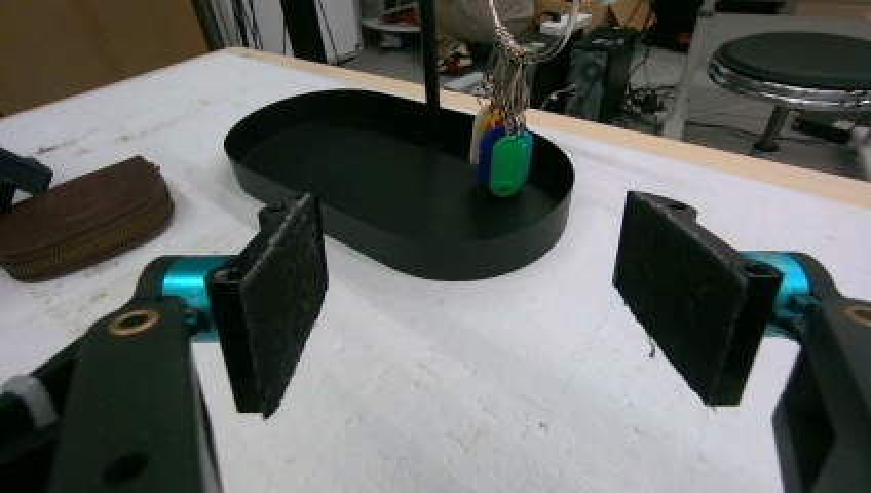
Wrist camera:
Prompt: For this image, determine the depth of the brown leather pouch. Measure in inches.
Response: 11.4in

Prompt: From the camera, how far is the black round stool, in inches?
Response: 31.3in

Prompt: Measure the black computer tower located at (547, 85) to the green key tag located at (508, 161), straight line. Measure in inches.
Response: 58.0in

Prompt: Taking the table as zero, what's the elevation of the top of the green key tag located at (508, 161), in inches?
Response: 2.2in

